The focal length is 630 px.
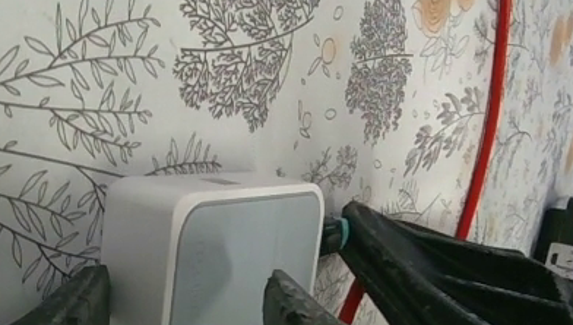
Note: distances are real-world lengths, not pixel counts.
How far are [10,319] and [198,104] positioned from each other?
0.074 meters

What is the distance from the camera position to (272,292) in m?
0.125

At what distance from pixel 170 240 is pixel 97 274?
17mm

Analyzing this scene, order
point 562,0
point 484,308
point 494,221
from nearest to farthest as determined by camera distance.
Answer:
point 484,308 < point 494,221 < point 562,0

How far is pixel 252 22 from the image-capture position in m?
0.184

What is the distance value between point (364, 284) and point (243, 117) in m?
0.083

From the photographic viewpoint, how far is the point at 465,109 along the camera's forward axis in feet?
1.193

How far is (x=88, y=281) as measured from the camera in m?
0.125

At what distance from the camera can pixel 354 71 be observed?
0.244 m

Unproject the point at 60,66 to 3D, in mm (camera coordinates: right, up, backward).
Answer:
(-48, 20, -129)

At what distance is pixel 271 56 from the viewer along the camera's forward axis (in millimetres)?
196

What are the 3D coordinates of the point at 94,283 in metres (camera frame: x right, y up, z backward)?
(-0.040, -0.025, -0.124)

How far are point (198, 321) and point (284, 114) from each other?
0.083 m

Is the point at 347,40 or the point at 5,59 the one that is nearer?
the point at 5,59

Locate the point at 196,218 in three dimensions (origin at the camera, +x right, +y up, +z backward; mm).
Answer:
(-21, -13, -141)

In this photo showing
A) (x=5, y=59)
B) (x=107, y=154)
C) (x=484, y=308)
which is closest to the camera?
(x=5, y=59)

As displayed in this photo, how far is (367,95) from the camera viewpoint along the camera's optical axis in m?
0.258

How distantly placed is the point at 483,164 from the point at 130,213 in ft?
0.976

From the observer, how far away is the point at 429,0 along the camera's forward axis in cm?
29.5

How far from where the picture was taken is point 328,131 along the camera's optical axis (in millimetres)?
234

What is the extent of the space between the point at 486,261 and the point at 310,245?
0.090 m

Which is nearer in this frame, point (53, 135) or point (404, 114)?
point (53, 135)

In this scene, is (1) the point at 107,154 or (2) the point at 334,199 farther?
(2) the point at 334,199
